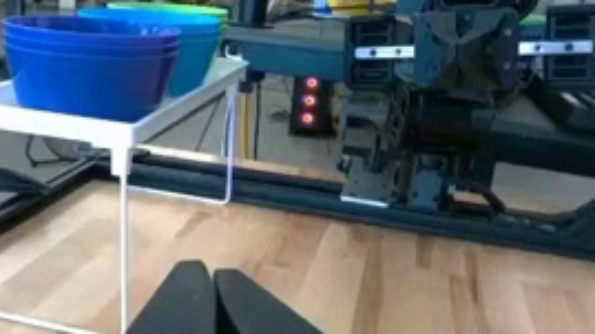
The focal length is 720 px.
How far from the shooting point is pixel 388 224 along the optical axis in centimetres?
74.6

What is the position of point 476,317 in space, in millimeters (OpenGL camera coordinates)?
(133, -115, -585)

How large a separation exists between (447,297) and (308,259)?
11.8 cm

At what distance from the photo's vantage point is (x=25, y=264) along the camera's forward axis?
492mm

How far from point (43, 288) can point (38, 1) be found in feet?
13.202

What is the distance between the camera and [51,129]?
18.10 inches

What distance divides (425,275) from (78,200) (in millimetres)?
306

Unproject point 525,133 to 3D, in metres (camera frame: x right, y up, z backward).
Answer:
(0.240, 0.036, -0.842)

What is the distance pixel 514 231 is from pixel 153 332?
68.8 centimetres

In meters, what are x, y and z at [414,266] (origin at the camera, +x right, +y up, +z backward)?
(0.097, -0.087, -0.655)

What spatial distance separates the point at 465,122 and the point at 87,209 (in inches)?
16.20

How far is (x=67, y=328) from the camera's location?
41.2 cm

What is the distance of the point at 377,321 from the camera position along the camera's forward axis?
56.0 centimetres

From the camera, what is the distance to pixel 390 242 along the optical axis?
69.5cm

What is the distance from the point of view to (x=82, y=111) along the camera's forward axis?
464 millimetres

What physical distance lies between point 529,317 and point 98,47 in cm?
38.8

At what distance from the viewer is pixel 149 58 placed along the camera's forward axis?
472 millimetres

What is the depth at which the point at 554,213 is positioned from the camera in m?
0.766

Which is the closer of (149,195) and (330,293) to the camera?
(330,293)
